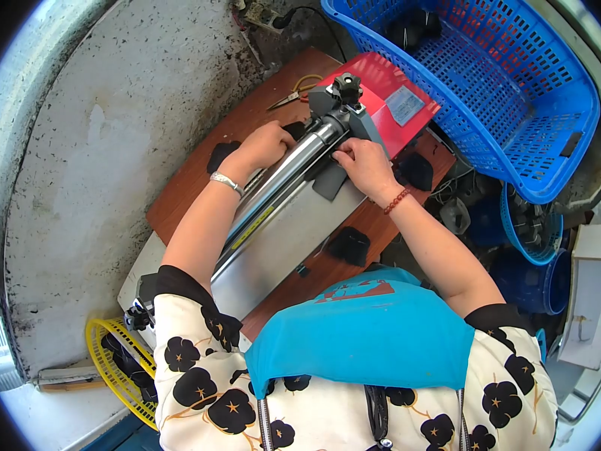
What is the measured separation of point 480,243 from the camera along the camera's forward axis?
127.5 centimetres

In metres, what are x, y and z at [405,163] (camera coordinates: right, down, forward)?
(0.284, -0.173, 0.569)

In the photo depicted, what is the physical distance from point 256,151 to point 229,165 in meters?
0.045

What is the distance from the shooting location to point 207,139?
65.6cm

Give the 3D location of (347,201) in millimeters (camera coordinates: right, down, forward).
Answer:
(88, -46, 424)

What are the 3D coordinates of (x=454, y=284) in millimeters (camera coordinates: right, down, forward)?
(215, 83, 264)

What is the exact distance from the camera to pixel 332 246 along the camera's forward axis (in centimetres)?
58.5

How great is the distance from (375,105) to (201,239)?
13.93 inches

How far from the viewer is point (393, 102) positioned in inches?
15.99

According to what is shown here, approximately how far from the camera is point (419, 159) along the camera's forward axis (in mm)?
560

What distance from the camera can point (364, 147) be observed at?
320 millimetres

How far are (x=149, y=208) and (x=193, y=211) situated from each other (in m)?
0.541

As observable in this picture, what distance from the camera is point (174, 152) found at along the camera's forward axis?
61.8 cm

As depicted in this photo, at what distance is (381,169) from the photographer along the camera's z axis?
318mm

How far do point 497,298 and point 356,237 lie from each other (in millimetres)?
388

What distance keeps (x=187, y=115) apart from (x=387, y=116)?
0.535m

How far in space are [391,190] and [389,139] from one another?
13.3 cm

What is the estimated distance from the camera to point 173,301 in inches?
9.07
